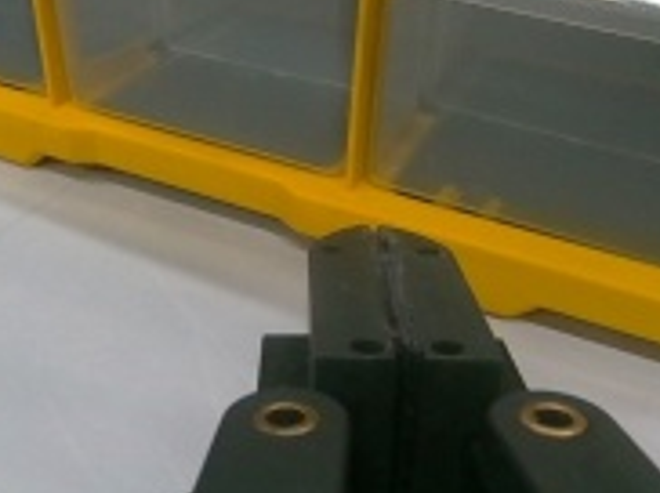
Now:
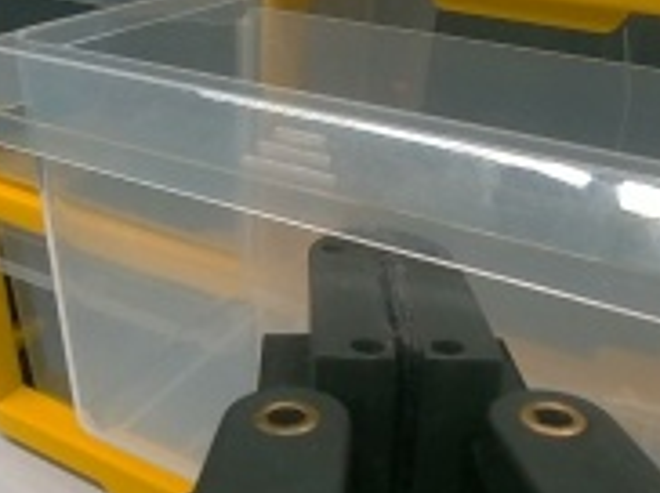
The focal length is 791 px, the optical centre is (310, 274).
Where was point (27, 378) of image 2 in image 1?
out of view
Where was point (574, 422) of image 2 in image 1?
on the gripper
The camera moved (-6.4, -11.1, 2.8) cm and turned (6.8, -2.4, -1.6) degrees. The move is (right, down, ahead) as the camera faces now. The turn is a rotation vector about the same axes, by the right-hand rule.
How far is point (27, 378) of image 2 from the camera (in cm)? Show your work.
In image 1: out of view, so can't triangulate
Depth by eye ≈ 32.8 cm
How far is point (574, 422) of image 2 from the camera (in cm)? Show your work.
In image 1: it moves with the camera, so can't triangulate
Depth by eye ≈ 7.5 cm
